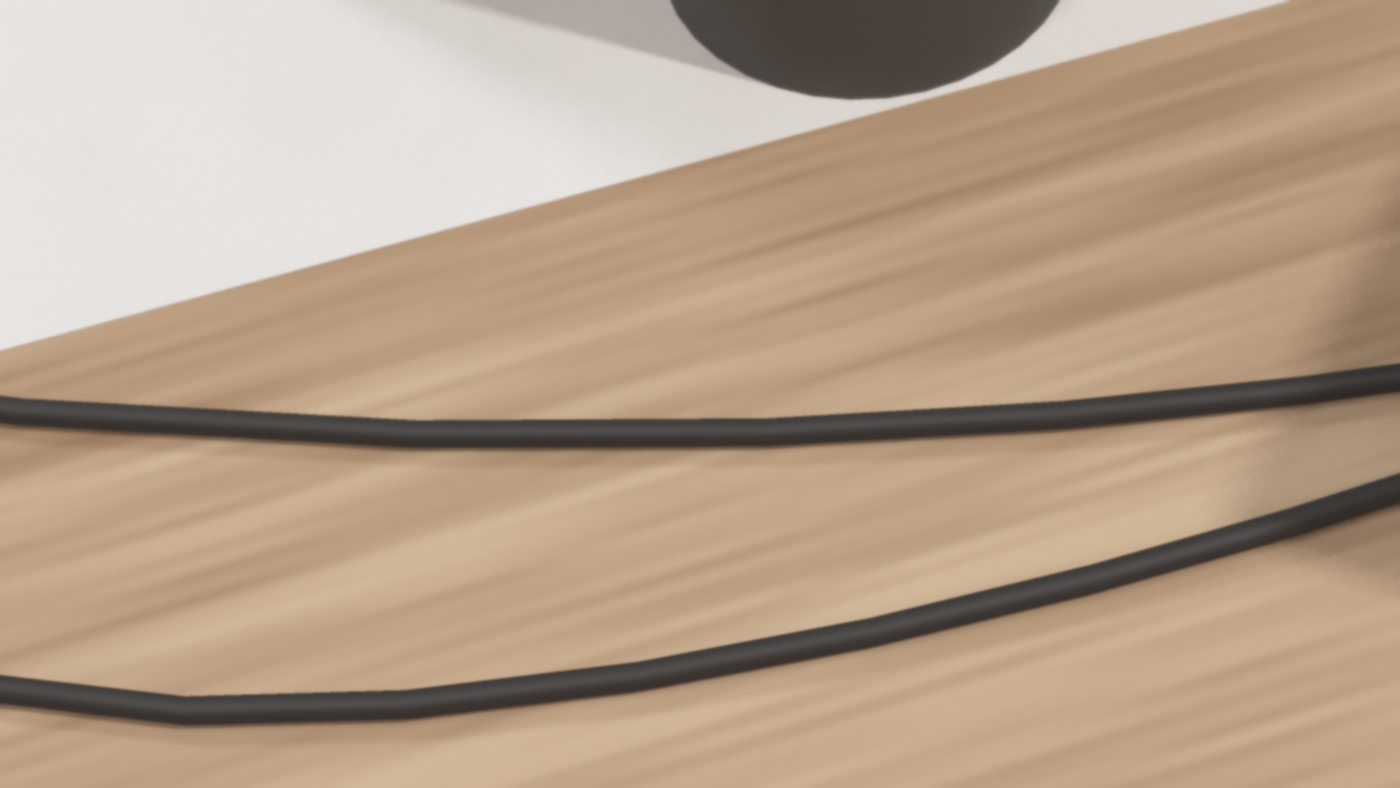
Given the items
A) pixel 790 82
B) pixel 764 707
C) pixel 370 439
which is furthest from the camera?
pixel 790 82

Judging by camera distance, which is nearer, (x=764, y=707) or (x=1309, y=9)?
(x=764, y=707)

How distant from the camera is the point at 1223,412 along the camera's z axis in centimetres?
40.9

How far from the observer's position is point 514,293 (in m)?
0.433

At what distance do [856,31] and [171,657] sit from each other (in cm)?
12.4

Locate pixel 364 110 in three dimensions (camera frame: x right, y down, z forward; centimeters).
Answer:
(-4.7, -4.0, 45.4)

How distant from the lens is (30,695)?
15.68 inches

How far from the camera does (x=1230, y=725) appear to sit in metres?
0.385

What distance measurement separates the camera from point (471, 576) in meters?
0.407

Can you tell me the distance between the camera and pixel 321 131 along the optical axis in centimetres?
45.3

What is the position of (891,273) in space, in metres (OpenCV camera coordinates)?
(0.025, -0.016, 0.429)

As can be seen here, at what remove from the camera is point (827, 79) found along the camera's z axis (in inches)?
17.49

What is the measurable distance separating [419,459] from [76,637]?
1.93 inches

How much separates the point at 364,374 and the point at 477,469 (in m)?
0.023

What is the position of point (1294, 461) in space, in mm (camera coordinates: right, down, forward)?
(75, 8, 406)

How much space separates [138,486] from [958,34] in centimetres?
12.6

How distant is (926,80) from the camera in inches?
17.51

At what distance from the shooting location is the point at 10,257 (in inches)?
17.49

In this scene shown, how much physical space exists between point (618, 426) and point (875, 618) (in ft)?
0.145

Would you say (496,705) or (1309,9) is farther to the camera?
(1309,9)

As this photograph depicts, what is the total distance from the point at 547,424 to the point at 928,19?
3.02 inches

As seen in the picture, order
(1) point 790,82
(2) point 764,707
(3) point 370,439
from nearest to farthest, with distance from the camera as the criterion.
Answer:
(2) point 764,707 → (3) point 370,439 → (1) point 790,82
